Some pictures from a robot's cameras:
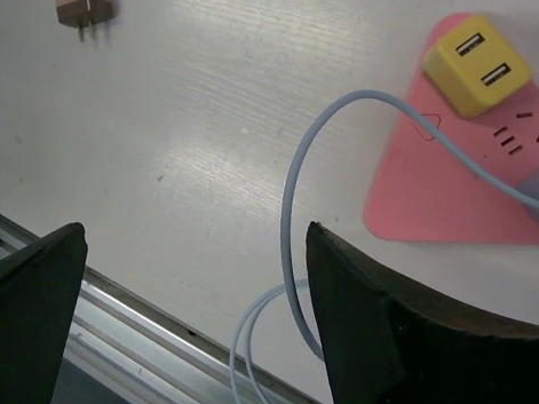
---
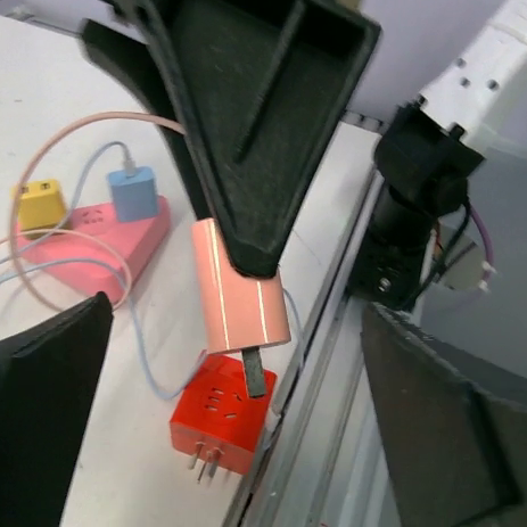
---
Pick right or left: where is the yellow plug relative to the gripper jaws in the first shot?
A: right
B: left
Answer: A
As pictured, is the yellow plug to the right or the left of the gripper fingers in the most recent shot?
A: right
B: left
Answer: B
